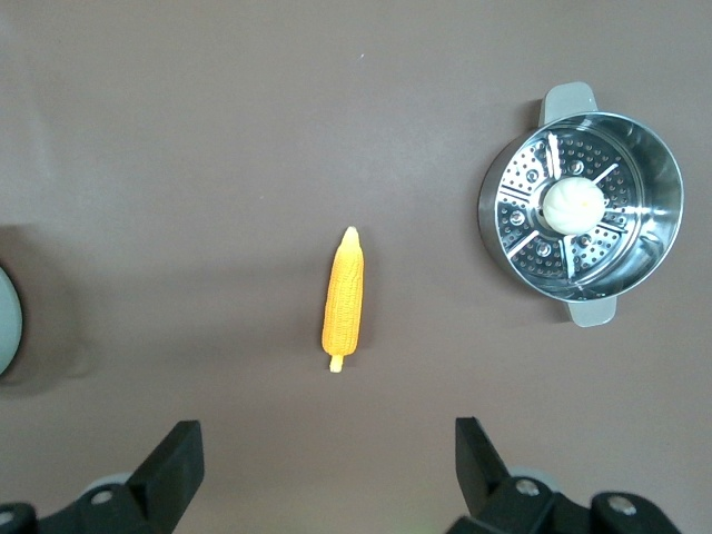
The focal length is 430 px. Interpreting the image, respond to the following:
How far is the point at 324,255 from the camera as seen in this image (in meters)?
0.619

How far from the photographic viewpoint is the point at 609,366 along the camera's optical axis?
64.7cm

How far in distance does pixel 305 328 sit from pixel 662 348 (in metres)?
0.537

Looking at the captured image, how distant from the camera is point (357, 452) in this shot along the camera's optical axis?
0.666m

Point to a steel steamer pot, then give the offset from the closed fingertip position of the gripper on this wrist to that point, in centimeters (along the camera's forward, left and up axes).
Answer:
[658, 199], offset (40.9, -41.3, 15.3)

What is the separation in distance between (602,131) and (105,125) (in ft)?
2.212

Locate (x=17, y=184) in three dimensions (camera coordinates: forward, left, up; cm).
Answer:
(59.8, 47.9, 11.9)

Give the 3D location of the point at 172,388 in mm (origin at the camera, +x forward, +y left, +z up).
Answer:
(648, 281, -182)

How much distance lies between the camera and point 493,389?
65.2 centimetres

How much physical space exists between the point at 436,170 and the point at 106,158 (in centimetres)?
46.1

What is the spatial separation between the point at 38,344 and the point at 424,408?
23.12 inches

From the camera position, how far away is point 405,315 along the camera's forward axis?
2.079 ft

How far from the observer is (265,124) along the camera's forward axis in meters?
0.589

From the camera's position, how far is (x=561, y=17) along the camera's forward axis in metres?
0.569

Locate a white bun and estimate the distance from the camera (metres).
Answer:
[571,204], 0.567 metres

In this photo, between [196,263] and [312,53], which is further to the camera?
[196,263]

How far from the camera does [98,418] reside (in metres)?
0.655

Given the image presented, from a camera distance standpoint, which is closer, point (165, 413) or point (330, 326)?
point (330, 326)

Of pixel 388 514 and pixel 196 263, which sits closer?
pixel 196 263
